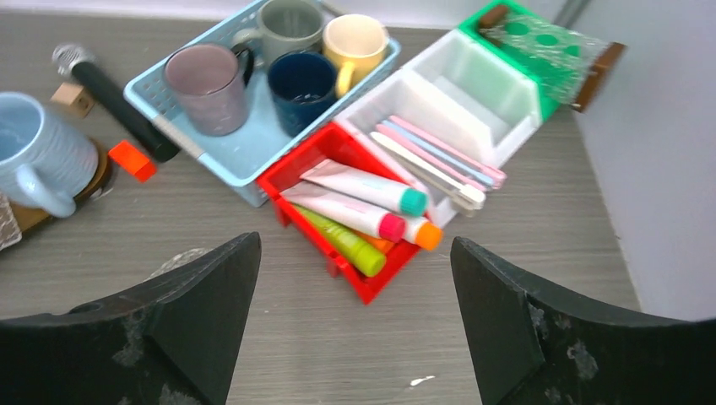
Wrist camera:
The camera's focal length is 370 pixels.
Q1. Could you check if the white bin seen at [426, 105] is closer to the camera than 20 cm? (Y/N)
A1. N

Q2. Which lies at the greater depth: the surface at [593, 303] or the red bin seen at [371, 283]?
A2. Looks like the red bin seen at [371, 283].

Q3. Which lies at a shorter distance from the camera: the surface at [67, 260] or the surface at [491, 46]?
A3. The surface at [67, 260] is nearer.

